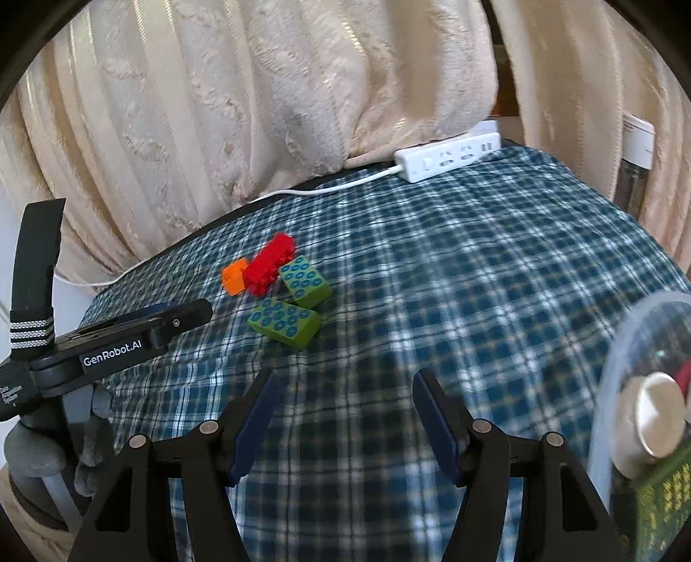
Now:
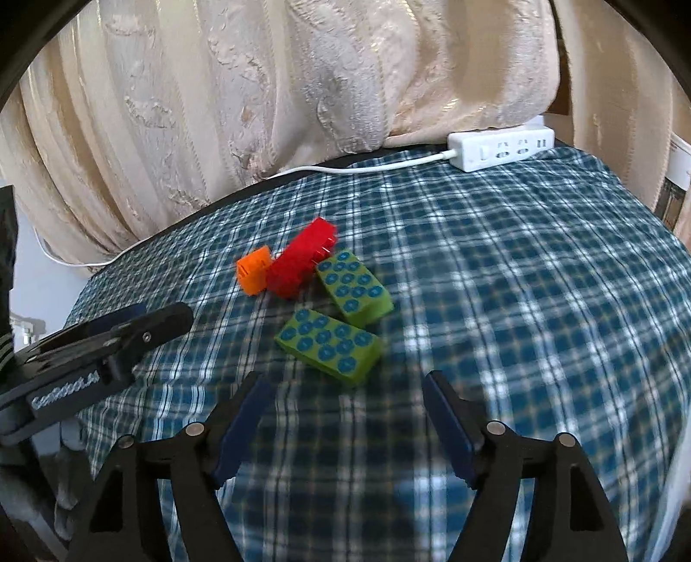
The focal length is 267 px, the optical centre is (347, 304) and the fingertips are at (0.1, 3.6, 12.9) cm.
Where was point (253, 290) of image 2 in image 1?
[235, 291]
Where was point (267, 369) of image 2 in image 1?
[246, 346]
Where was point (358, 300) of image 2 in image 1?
[305, 289]
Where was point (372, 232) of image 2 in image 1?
[326, 241]
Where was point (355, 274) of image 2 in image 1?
[305, 272]
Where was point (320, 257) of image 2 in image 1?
[282, 262]
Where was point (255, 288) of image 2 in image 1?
[236, 289]
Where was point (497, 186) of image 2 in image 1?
[436, 191]
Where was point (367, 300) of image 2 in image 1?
[311, 288]
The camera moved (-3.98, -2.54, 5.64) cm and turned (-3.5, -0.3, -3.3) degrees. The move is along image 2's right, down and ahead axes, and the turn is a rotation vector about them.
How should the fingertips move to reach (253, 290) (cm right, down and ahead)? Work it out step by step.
Same point in image 1: (235, 291)
Lens distortion: small
Without the rotation = (235, 291) rotated by (3.5, 0.3, 3.3) degrees = (237, 268)
Disparity in y = 268 − 290 = -22 px
Pixels from centre = 268 − 304 = -36 px
Depth = (focal length × move down − pixels from centre × move ahead) ÷ disparity = (267 × (-2.54) − (-36) × 5.64) ÷ (-22) = (-678.18 − (-203.04)) ÷ (-22) = -475.14 ÷ (-22) = 21.6 cm
Right of the camera ≈ -7.9 cm
Down from the camera ≈ -1.1 cm
Offset = (right, down, depth) − fingertips = (-7.9, -1.1, 21.6) − (0.1, 3.6, 12.9) = (-8.0, -4.7, 8.7) cm
Between the fingers? no
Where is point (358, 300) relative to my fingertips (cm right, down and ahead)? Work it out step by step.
Same point in image 1: (305, 289)
Lens distortion: small
Without the rotation = (305, 289) rotated by (3.5, 0.3, 3.3) degrees = (308, 270)
Disparity in x = 308 − 358 = -50 px
Pixels from centre = 308 − 347 = -39 px
Depth = (focal length × move right − pixels from centre × move ahead) ÷ disparity = (267 × (-3.98) − (-39) × 5.64) ÷ (-50) = (-1062.66 − (-219.96)) ÷ (-50) = -842.7 ÷ (-50) = 16.9 cm
Right of the camera = (x − centre x) × depth ÷ focal length = (358 − 347) × 16.9 ÷ 267 = 0.7 cm
Down from the camera = (y − centre y) × depth ÷ focal length = (300 − 304) × 16.9 ÷ 267 = -0.3 cm
Offset = (right, down, depth) − fingertips = (0.7, -0.3, 16.9) − (0.1, 3.6, 12.9) = (0.6, -3.9, 4.0) cm
Between the fingers? no
